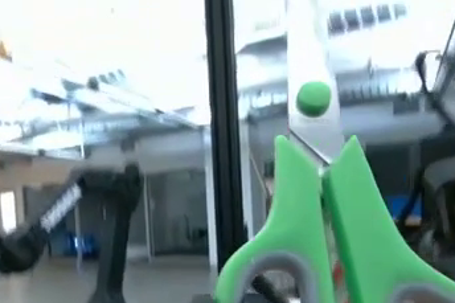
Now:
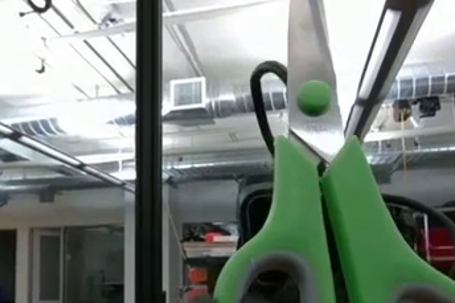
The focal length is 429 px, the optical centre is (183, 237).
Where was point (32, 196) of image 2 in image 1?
[114, 147]
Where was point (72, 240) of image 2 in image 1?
[154, 188]
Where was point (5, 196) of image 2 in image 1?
[89, 149]
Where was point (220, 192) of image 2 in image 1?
hidden
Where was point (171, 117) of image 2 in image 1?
[246, 50]
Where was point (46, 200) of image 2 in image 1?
[127, 149]
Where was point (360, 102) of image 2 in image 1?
out of view
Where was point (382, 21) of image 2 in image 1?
out of view
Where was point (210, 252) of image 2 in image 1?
hidden
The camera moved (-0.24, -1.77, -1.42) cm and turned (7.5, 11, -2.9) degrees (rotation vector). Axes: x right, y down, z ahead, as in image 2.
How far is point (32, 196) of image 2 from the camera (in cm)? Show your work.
Same point in image 1: (114, 147)
Lens distortion: small
Without the rotation = (114, 147) rotated by (-7.5, -11, 2.9) degrees = (31, 196)
Shift in x = 31 - 32 = -1 px, too small to triangulate
Depth ≈ 552.6 cm
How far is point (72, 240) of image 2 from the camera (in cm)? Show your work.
Same point in image 1: (154, 188)
Lens distortion: small
Without the rotation = (154, 188) rotated by (-7.5, -11, 2.9) degrees = (71, 240)
Shift in x = 71 - 72 = -1 px, too small to triangulate
Depth ≈ 553.2 cm
